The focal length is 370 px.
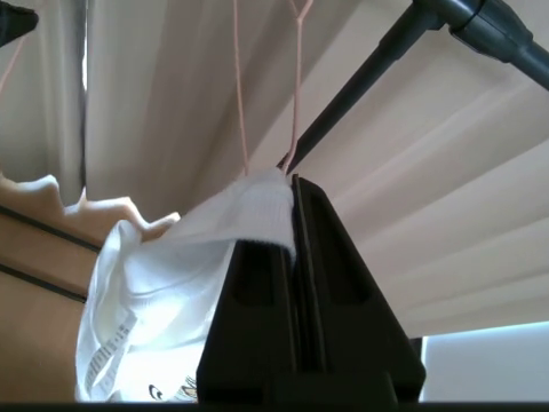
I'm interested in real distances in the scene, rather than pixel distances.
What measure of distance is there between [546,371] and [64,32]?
1470 millimetres

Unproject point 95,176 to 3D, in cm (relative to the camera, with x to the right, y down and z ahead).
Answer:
(-54.5, -8.9, 110.8)

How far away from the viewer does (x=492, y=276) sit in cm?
101.7

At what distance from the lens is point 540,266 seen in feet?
3.005

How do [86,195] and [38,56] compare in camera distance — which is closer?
[38,56]

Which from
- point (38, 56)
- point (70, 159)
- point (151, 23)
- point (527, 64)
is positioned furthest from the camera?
point (70, 159)

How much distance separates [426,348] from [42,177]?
1.578m

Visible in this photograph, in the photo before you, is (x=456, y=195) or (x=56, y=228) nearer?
(x=456, y=195)

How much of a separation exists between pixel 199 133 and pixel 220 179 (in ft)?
0.489

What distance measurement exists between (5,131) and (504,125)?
3.868 ft

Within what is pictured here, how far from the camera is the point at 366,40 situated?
1.801 feet

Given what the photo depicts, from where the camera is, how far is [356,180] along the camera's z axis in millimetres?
842

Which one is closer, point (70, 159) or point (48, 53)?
point (48, 53)

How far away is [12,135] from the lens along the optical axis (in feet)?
3.300

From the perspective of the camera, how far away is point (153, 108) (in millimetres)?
839

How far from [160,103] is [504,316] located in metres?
1.194

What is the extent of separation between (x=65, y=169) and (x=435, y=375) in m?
1.465

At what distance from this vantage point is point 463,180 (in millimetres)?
744

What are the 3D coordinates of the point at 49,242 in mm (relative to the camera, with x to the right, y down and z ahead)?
(-731, 117, 1174)

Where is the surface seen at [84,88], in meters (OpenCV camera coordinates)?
(-0.414, -0.256, 0.787)

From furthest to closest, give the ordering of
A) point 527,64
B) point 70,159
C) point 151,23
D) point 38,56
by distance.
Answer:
point 70,159 → point 38,56 → point 151,23 → point 527,64

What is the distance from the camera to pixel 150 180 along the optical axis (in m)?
1.122

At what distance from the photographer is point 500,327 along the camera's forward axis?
126.9cm
